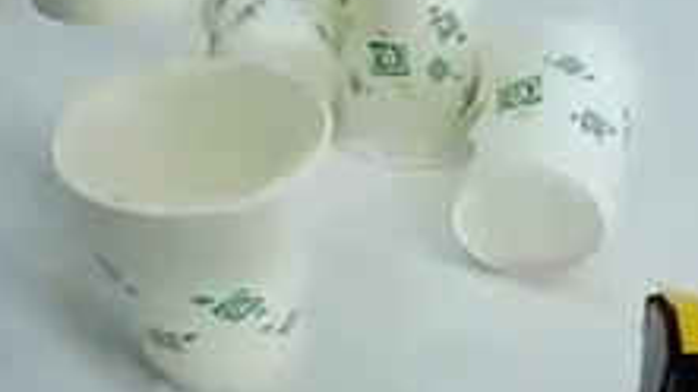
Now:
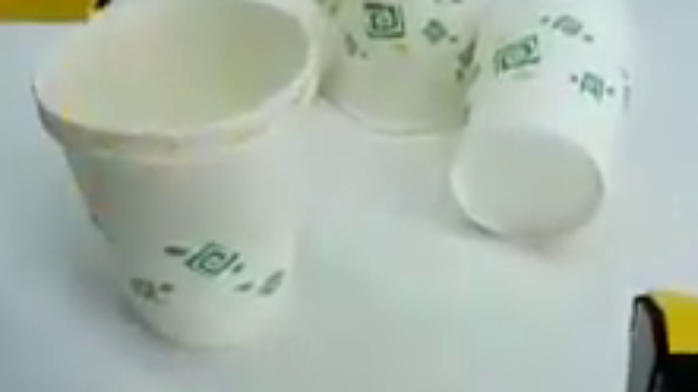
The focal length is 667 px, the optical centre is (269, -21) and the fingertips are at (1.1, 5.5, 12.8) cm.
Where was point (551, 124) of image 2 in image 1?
[552, 163]
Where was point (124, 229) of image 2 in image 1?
[143, 280]
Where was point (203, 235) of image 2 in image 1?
[227, 283]
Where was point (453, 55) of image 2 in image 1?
[456, 93]
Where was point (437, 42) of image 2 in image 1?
[440, 80]
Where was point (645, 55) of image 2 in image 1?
[647, 90]
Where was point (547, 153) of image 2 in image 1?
[549, 191]
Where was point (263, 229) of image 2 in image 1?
[276, 271]
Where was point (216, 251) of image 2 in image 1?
[243, 297]
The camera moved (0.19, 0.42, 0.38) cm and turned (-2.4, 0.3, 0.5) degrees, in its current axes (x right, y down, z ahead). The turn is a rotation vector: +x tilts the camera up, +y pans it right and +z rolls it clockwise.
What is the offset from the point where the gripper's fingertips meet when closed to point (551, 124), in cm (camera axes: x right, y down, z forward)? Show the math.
Same point in image 1: (552, 163)
Lens distortion: too large to triangulate
Depth by eye ≈ 18.6 cm
Right of the camera ≈ 8.5 cm
Down from the camera ≈ 4.4 cm
Offset = (right, down, depth) − fingertips = (8.5, 4.4, 18.6) − (1.1, 5.5, 12.8) = (7.4, -1.1, 5.8) cm
If I closed now, would that point be between the fingertips? no
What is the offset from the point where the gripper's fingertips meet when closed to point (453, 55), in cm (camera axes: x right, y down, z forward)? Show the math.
Same point in image 1: (456, 93)
Lens distortion: small
Without the rotation = (456, 93) rotated by (2.4, -0.3, -0.5) degrees = (452, 63)
Parallax in y = 63 − 55 = 8 px, too small to triangulate
Depth by eye ≈ 26.8 cm
Right of the camera ≈ 7.6 cm
Down from the camera ≈ 3.1 cm
Offset = (right, down, depth) − fingertips = (7.6, 3.1, 26.8) − (1.1, 5.5, 12.8) = (6.5, -2.4, 14.0) cm
If I closed now, would that point be between the fingertips? no
